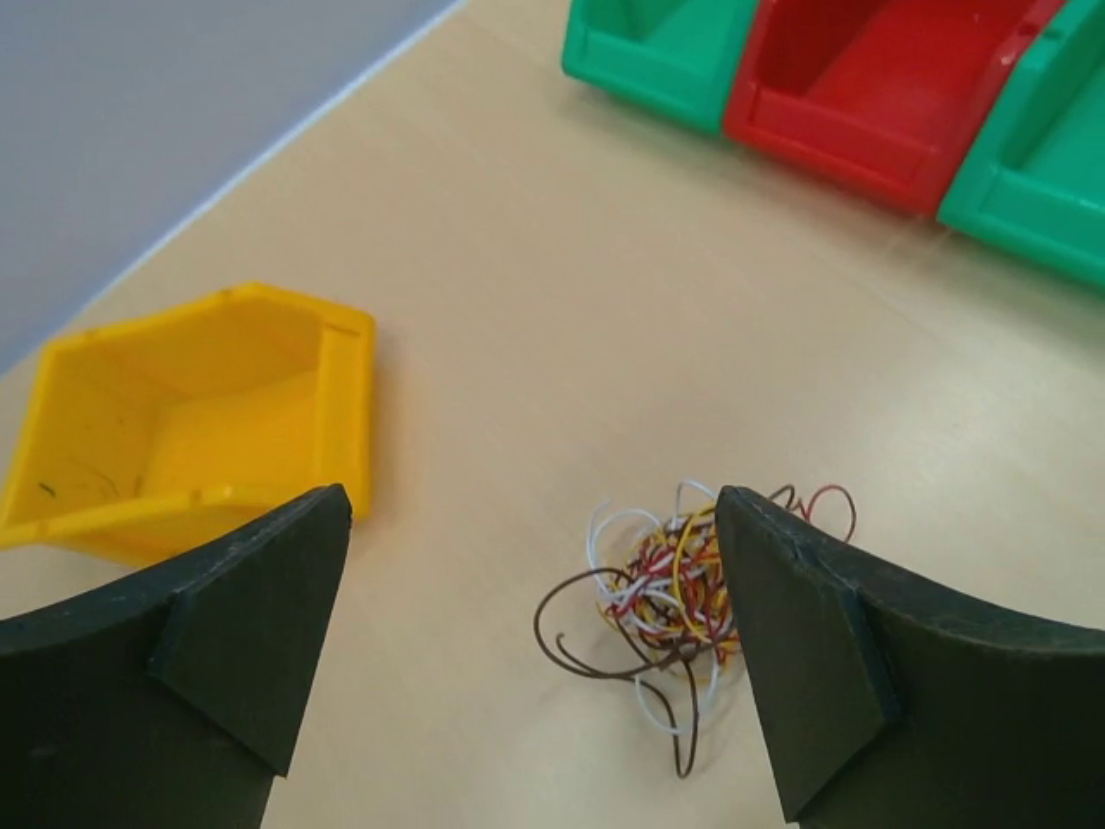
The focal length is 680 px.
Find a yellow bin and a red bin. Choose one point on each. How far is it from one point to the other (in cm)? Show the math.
Yellow bin: at (178, 422), depth ≈ 42.2 cm
Red bin: at (872, 94), depth ≈ 37.1 cm
Offset in the image plane ≈ 45.1 cm
Depth offset = 42.2 − 37.1 = 5.1 cm
Total distance = √(offset in the image plane² + depth offset²) = √(45.1² + 5.1²) = 45.4 cm
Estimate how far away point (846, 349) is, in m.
0.321
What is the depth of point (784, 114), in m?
0.337
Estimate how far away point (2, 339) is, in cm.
49.6
